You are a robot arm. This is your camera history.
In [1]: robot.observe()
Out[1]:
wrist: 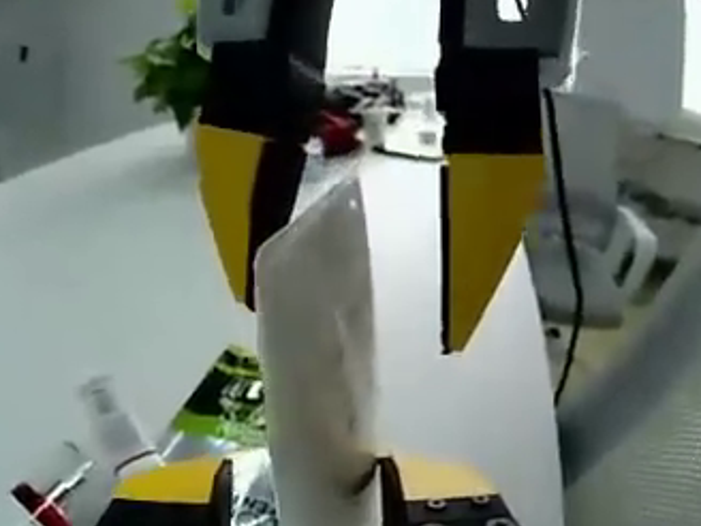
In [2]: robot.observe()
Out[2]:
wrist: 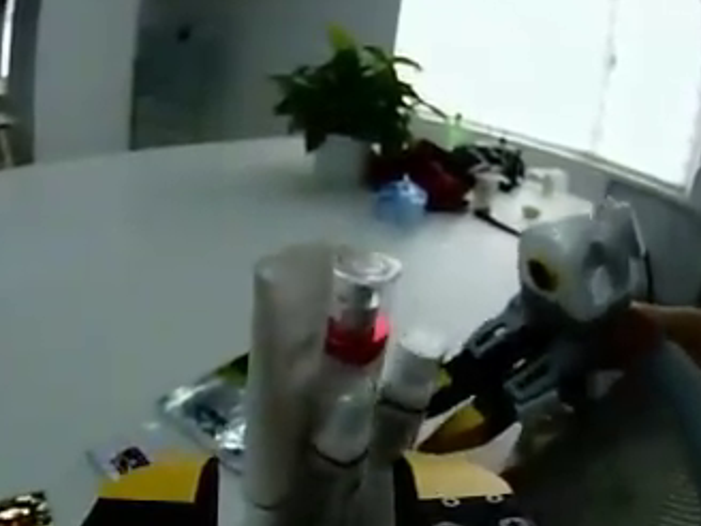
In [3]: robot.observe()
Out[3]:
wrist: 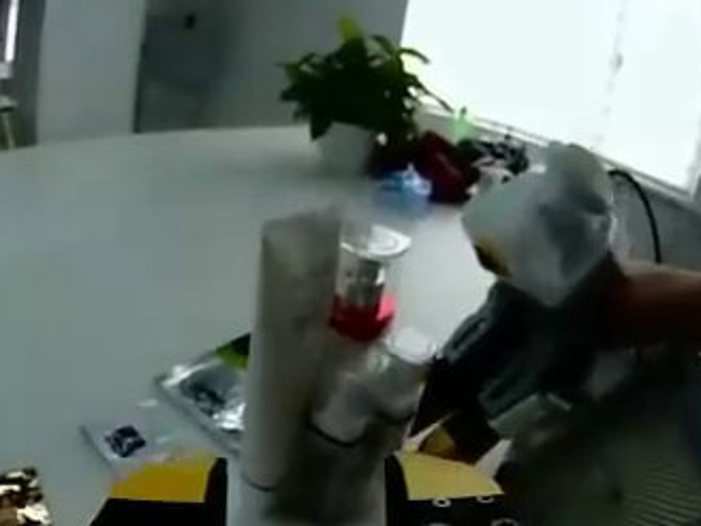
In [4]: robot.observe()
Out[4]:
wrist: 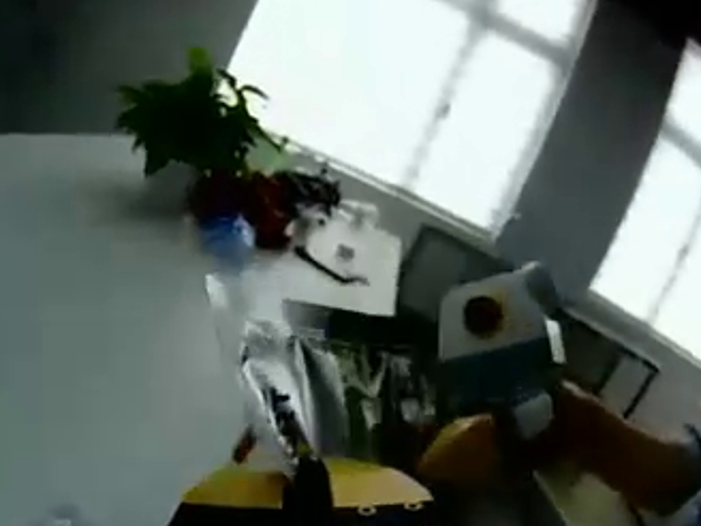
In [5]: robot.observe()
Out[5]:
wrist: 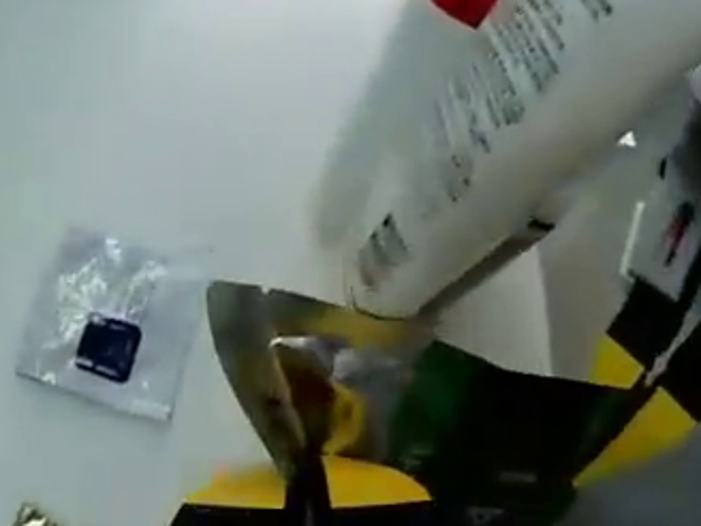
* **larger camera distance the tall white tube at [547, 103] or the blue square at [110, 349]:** The blue square.
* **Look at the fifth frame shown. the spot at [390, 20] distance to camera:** 33 cm.
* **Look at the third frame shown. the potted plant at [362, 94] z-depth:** 96 cm.
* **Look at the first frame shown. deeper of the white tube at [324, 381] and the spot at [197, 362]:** The spot at [197, 362].
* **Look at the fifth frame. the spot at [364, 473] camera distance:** 9 cm.
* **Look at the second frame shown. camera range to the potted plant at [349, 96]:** 98 cm.
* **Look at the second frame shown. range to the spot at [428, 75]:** 226 cm.
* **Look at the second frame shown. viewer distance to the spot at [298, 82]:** 102 cm.
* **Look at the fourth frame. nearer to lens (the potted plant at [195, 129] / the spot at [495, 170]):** The potted plant at [195, 129].
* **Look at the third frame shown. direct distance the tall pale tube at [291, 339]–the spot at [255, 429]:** 6 cm.
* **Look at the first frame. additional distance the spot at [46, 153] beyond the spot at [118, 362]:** 217 cm.
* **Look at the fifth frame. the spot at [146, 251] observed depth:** 17 cm.
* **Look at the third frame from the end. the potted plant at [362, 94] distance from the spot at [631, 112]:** 164 cm.
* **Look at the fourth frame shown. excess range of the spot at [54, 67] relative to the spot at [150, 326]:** 163 cm.
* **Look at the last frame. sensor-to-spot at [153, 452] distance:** 14 cm.
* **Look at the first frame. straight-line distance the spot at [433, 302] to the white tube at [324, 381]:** 34 cm.
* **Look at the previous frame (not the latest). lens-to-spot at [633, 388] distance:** 215 cm.
